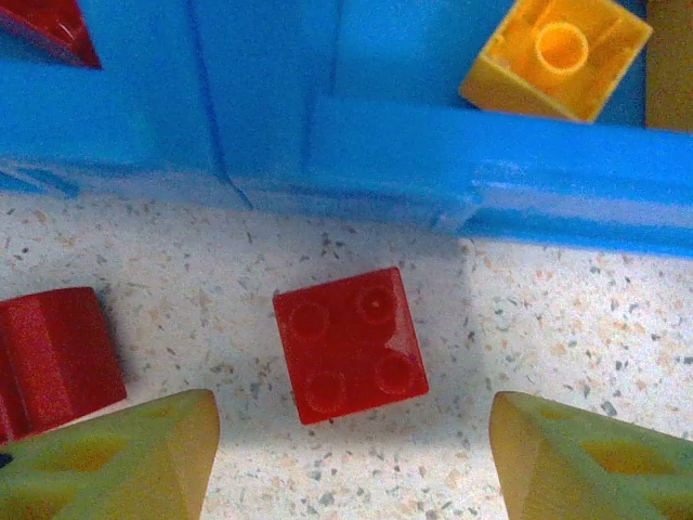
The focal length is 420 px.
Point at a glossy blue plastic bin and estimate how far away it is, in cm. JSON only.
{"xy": [412, 141], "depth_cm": 6.7}
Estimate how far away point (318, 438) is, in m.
0.116
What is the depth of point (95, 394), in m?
0.103
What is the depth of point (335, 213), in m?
0.096
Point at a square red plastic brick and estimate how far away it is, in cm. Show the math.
Location: (349, 345)
Edge pixels: (333, 281), (366, 410)
Span in the image = sqrt((366 - 333)^2 + (410 - 281)^2) = 133 px
Actual span ≈ 3.1 cm
Depth = focal length * actual span / span in the image = 420 * 3.1 / 133 = 9.8 cm
